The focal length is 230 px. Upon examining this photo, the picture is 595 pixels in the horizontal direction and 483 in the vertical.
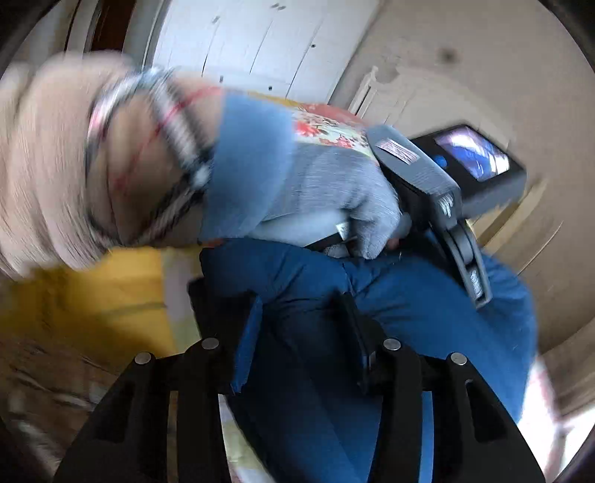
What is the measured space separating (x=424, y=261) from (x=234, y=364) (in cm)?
13.9

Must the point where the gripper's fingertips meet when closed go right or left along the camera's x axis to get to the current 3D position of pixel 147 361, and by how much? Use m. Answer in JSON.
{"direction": "left", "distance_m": 0.055}

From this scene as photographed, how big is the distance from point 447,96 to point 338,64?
3.887 feet

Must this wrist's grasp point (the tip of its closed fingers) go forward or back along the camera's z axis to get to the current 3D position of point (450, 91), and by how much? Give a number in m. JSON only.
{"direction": "forward", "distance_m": 0.806}

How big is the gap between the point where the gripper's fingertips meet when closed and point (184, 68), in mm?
2050

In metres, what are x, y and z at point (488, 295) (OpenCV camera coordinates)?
(0.141, 0.037, 0.125)

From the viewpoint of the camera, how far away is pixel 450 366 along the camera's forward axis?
5.8 cm

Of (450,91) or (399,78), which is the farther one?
(399,78)

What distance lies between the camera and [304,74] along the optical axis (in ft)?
5.441

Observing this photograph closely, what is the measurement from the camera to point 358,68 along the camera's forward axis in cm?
157.0

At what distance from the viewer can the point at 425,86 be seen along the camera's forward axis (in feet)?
3.531

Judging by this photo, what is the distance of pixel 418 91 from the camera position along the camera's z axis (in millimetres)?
1133

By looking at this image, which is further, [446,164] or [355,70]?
[355,70]

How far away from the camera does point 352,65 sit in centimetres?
162.4

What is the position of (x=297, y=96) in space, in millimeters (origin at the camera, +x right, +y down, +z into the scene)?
(-17, -1397, 1819)

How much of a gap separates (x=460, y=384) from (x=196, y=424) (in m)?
0.078

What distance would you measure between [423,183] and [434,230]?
0.122ft

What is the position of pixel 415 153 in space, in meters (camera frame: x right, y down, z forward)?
(0.068, -0.054, 0.113)

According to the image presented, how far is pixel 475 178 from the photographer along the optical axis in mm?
112

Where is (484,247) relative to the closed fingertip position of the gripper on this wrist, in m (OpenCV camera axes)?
(0.978, -0.028, 0.791)

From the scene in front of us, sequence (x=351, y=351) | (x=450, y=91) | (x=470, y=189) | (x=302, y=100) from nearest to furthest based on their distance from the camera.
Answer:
(x=351, y=351) < (x=470, y=189) < (x=450, y=91) < (x=302, y=100)

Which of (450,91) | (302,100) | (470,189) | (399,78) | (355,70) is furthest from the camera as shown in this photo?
(302,100)

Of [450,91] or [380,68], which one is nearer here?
[450,91]

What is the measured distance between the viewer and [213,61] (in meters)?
1.299

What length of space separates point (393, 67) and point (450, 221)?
1874mm

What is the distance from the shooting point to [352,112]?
169.3cm

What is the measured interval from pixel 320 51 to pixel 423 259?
2222 millimetres
